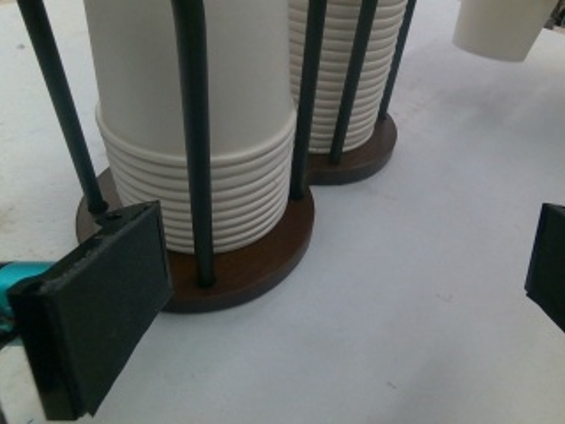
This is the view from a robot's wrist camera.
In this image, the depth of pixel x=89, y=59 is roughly 30.2 cm.
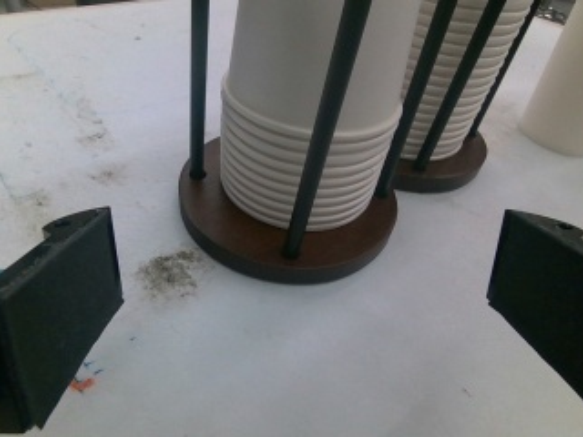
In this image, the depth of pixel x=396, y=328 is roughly 15.8 cm.
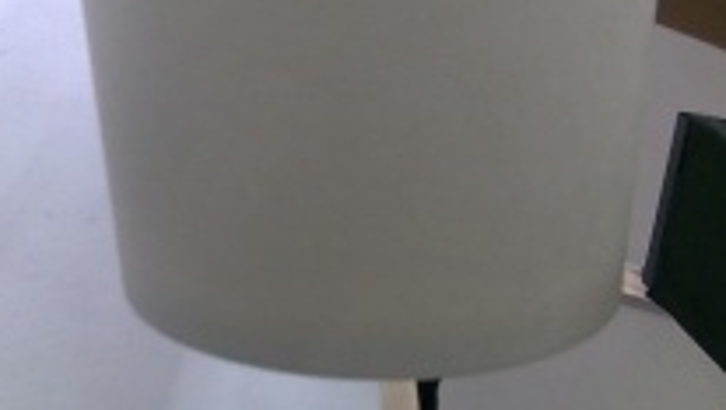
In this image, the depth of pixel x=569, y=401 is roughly 111.7 cm.
